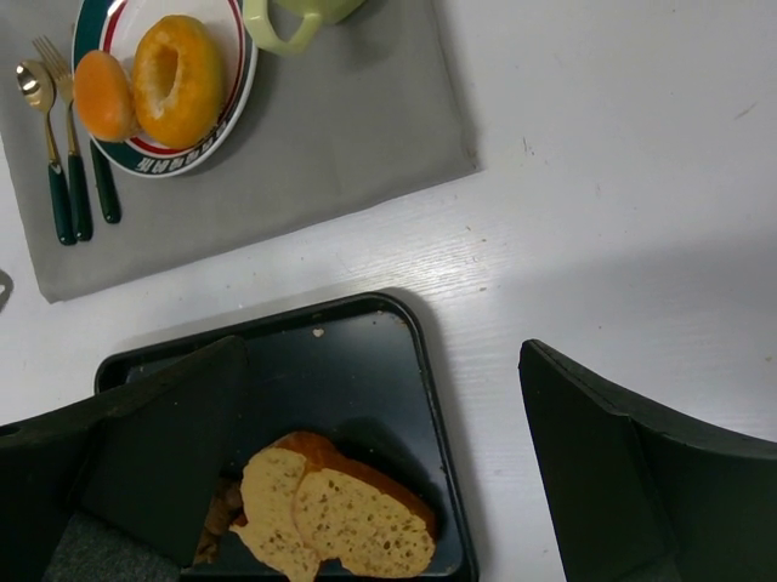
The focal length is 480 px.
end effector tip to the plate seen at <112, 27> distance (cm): 45
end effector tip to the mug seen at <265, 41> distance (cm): 21
